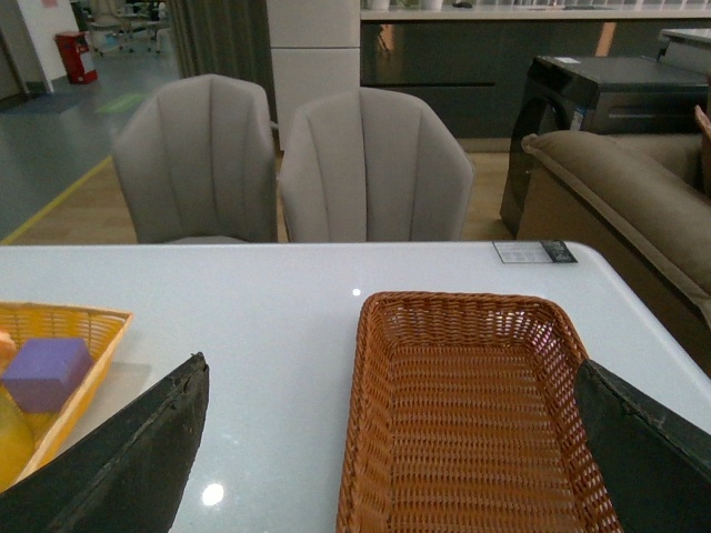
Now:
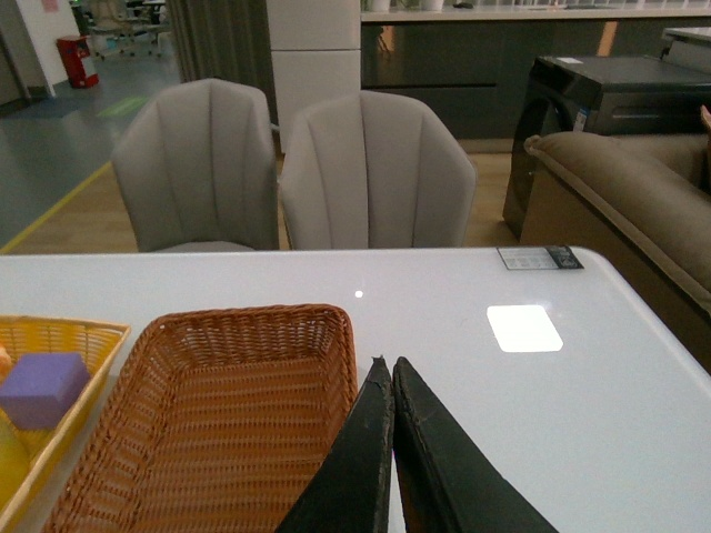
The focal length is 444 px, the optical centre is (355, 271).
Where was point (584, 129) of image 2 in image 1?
[581, 128]
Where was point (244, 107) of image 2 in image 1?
[245, 103]
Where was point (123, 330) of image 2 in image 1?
[126, 317]
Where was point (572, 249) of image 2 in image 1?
[567, 244]
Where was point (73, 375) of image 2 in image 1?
[77, 360]
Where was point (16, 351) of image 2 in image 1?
[20, 337]
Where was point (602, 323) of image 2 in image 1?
[595, 316]
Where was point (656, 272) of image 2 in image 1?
[649, 269]
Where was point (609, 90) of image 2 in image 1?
[606, 90]
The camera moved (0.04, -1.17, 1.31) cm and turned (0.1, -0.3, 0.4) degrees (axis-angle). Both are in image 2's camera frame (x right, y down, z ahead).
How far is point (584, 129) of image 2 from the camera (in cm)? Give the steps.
In image 1: (581, 128)
Lens distortion: small
With the camera's turn undone = (581, 128) rotated by (-0.1, 0.3, -0.4) degrees = (583, 127)
Shift in y = 127 - 129 = -2 px, too small to triangulate
Depth by eye ~ 159.9 cm
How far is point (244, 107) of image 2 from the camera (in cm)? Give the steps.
In image 1: (245, 103)
Lens distortion: small
With the camera's turn undone = (245, 103) rotated by (-0.1, 0.3, -0.4) degrees = (246, 105)
Shift in x = 246 - 244 = 2 px, too small to triangulate
Depth by eye ~ 115.7 cm
